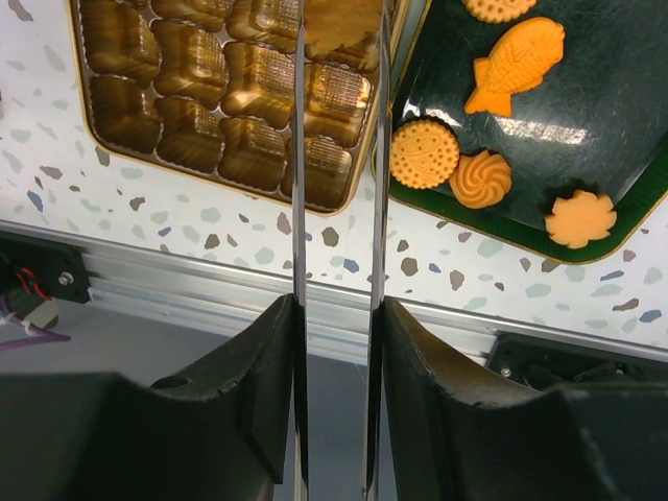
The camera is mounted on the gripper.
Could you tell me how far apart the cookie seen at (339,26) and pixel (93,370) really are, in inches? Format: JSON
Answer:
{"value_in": 20.5}
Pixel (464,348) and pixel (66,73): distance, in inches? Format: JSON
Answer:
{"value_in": 15.8}
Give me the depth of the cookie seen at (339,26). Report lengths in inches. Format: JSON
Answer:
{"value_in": 7.7}
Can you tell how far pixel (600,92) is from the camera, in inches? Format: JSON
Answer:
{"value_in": 9.8}
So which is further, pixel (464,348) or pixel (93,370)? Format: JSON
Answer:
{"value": "pixel (93,370)"}
